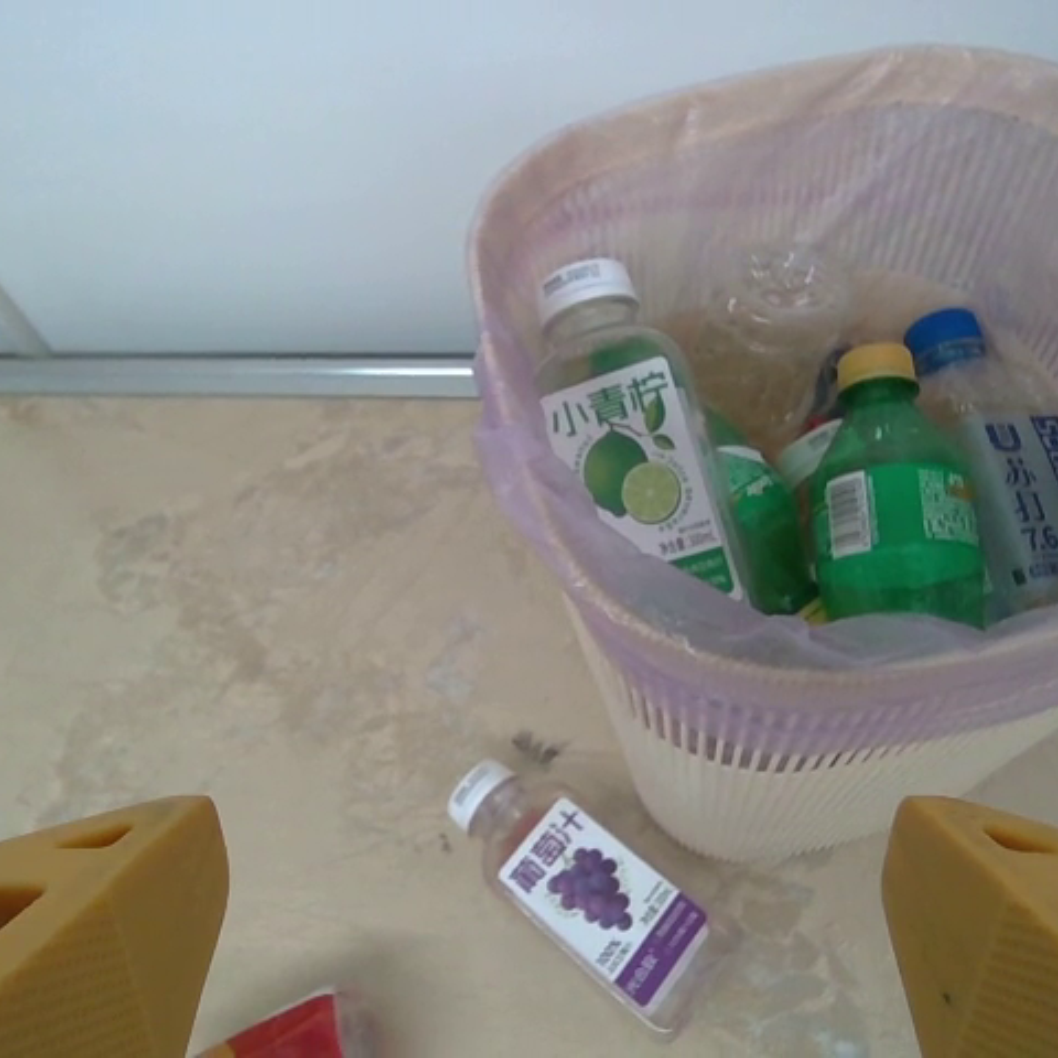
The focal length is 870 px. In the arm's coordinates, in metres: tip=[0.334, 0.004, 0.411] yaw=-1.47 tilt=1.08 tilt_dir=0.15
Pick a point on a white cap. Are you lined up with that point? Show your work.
White cap: pixel (587, 285)
Where the gripper would land if lowered vertically: below the image
Offset right in the image ≈ -0.001 m
Offset up in the image ≈ 0.250 m
Image right, in the arm's axes = (cos(yaw), sin(yaw)) = (cos(-1.47), sin(-1.47)) = (0.101, -0.995)
Image up, in the arm's axes = (-sin(yaw), cos(yaw)) = (0.995, 0.101)
Move = offset right * image right + offset up * image up = -0.001 * (0.101, -0.995) + 0.250 * (0.995, 0.101) = (0.249, 0.026) m
Target = tip + move = (0.334, 0.004) + (0.249, 0.026) = (0.583, 0.030) m
Length of the move = sqrt(0.249^2 + 0.026^2) = 0.250 m
Lined up (within 0.02 m)? 0.250 >= 0.02, so no
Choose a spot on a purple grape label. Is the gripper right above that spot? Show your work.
Purple grape label: pixel (598, 893)
Where the gripper would land if lowered vertically: below the image
Offset right in the image ≈ -0.013 m
Offset up in the image ≈ 0.072 m
Image right, in the arm's axes = (cos(yaw), sin(yaw)) = (cos(-1.47), sin(-1.47)) = (0.101, -0.995)
Image up, in the arm's axes = (-sin(yaw), cos(yaw)) = (0.995, 0.101)
Move = offset right * image right + offset up * image up = -0.013 * (0.101, -0.995) + 0.072 * (0.995, 0.101) = (0.070, 0.020) m
Target = tip + move = (0.334, 0.004) + (0.070, 0.020) = (0.404, 0.024) m
Length of the move = sqrt(0.070^2 + 0.020^2) = 0.073 m
Lined up (within 0.02 m)? 0.073 >= 0.02, so no
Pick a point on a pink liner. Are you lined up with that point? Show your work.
Pink liner: pixel (840, 728)
Where the gripper would land if lowered vertically: below the image
Offset right in the image ≈ 0.066 m
Offset up in the image ≈ 0.066 m
Image right, in the arm's axes = (cos(yaw), sin(yaw)) = (cos(-1.47), sin(-1.47)) = (0.101, -0.995)
Image up, in the arm's axes = (-sin(yaw), cos(yaw)) = (0.995, 0.101)
Move = offset right * image right + offset up * image up = 0.066 * (0.101, -0.995) + 0.066 * (0.995, 0.101) = (0.072, -0.059) m
Target = tip + move = (0.334, 0.004) + (0.072, -0.059) = (0.406, -0.055) m
Length of the move = sqrt(0.072^2 + (-0.059)^2) = 0.093 m
Lined up (within 0.02 m)? 0.093 >= 0.02, so no
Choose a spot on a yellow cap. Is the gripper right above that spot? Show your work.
Yellow cap: pixel (876, 364)
Where the gripper would land if lowered vertically: below the image
Offset right in the image ≈ 0.116 m
Offset up in the image ≈ 0.236 m
Image right, in the arm's axes = (cos(yaw), sin(yaw)) = (cos(-1.47), sin(-1.47)) = (0.101, -0.995)
Image up, in the arm's axes = (-sin(yaw), cos(yaw)) = (0.995, 0.101)
Move = offset right * image right + offset up * image up = 0.116 * (0.101, -0.995) + 0.236 * (0.995, 0.101) = (0.247, -0.092) m
Target = tip + move = (0.334, 0.004) + (0.247, -0.092) = (0.581, -0.088) m
Length of the move = sqrt(0.247^2 + (-0.092)^2) = 0.264 m
Lined up (within 0.02 m)? 0.264 >= 0.02, so no
